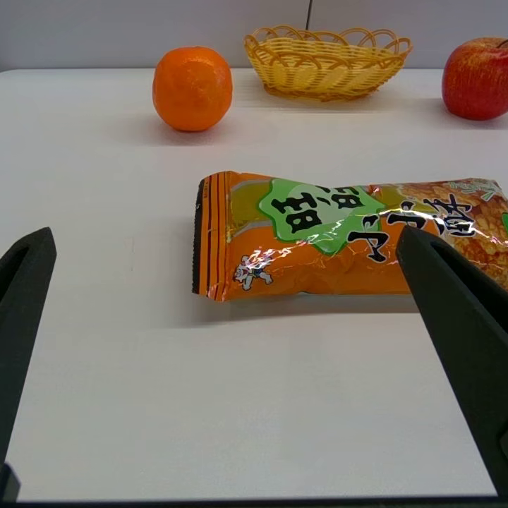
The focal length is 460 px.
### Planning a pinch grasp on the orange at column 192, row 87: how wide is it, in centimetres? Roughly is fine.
7 cm.

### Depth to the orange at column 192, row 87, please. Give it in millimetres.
404 mm.

